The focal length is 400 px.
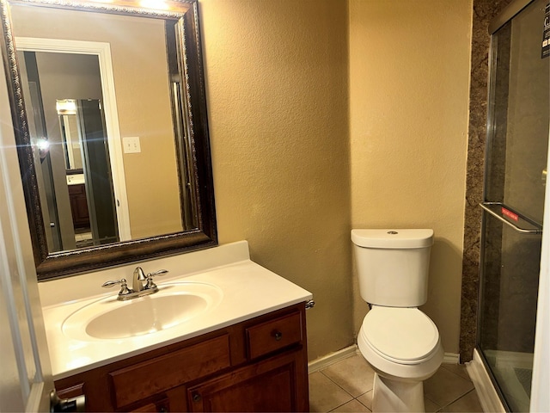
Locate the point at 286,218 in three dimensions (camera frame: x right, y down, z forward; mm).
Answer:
(59, 59, 2031)

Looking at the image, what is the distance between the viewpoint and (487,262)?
6.99ft

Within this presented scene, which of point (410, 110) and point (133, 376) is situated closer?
point (133, 376)

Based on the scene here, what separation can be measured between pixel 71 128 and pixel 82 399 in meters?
1.02

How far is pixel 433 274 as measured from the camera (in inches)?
87.9

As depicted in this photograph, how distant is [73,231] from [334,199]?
1290mm

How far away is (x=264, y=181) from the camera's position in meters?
1.94

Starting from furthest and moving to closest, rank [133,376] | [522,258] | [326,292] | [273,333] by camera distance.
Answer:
1. [326,292]
2. [522,258]
3. [273,333]
4. [133,376]

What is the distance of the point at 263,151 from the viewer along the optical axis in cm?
191

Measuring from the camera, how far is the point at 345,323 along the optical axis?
236cm

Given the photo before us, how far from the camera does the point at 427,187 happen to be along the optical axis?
2.15 meters

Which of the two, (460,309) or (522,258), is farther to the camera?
(460,309)

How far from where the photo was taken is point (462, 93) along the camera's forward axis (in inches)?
80.4

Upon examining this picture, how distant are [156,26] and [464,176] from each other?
1.68m

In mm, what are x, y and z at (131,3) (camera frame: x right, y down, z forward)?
(-559, -786, 1539)

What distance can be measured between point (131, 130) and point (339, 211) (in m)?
1.17

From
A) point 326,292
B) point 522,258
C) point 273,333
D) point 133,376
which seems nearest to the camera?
point 133,376

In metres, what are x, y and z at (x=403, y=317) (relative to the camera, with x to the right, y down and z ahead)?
(0.63, 0.54, 1.94)

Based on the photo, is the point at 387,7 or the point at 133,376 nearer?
the point at 133,376

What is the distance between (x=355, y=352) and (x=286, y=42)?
179 centimetres

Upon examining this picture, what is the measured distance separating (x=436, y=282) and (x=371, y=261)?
48 centimetres

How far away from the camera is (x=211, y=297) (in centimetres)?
153

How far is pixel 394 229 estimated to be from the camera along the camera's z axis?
2191 mm
